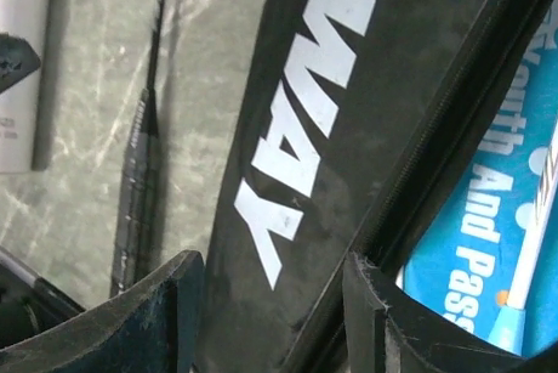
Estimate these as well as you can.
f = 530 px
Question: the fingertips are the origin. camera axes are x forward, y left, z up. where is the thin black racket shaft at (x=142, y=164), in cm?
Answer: 22.5, 10.2, 4.3

